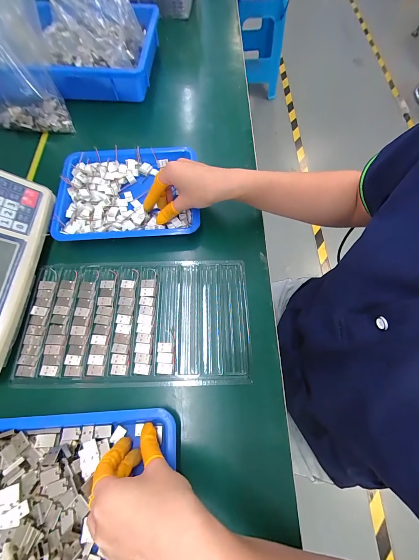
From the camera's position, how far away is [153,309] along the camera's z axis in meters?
0.335

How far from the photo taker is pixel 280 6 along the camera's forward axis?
4.220 feet

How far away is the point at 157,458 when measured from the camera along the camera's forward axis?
0.235 metres

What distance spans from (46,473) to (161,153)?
1.477 feet

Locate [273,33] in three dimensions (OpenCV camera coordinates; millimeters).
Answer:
(368, -1408, 1430)

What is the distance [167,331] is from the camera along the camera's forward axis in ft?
1.060

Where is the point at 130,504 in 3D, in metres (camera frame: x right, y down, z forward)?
(-0.060, 0.171, 0.191)

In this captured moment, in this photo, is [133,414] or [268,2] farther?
[268,2]

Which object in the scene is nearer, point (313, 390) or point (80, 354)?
point (313, 390)

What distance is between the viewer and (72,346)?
0.315 m

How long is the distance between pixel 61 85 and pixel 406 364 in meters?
0.670

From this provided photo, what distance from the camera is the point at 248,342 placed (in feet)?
1.062

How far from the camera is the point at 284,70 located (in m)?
1.717

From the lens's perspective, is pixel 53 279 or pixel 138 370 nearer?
pixel 138 370

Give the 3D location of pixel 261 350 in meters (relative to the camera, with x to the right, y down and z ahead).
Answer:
(0.066, 0.090, 0.317)

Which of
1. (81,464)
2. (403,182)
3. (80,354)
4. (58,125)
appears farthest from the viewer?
(58,125)

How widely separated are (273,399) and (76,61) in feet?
2.185

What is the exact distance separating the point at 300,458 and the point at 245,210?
0.425m

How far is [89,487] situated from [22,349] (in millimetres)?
177

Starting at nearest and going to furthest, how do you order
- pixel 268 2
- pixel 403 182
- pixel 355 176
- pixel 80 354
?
pixel 403 182 → pixel 80 354 → pixel 355 176 → pixel 268 2

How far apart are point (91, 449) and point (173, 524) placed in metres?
0.127

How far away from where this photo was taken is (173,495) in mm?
198

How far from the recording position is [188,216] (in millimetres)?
384
